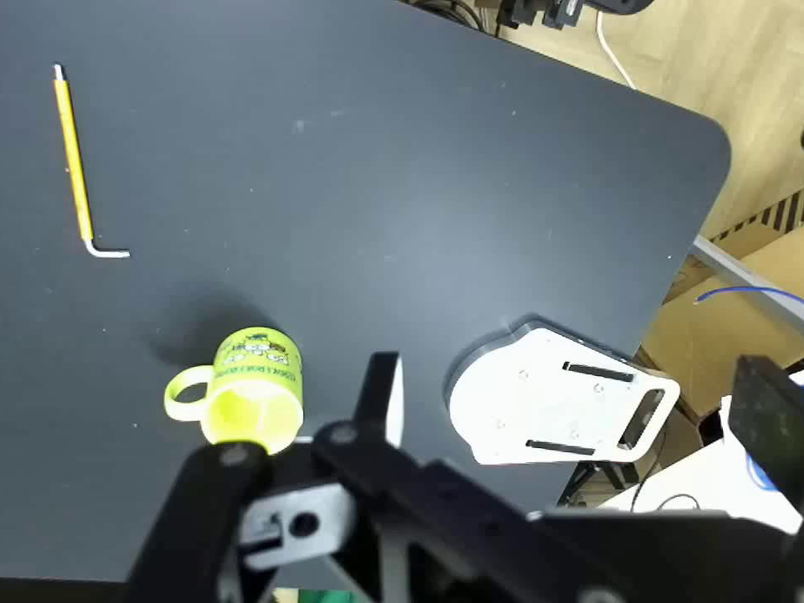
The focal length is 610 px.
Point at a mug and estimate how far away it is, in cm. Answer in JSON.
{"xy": [248, 409], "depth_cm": 57.2}
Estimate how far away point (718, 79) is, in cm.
143.5
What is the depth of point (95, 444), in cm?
63.4
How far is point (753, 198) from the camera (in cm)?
160.8
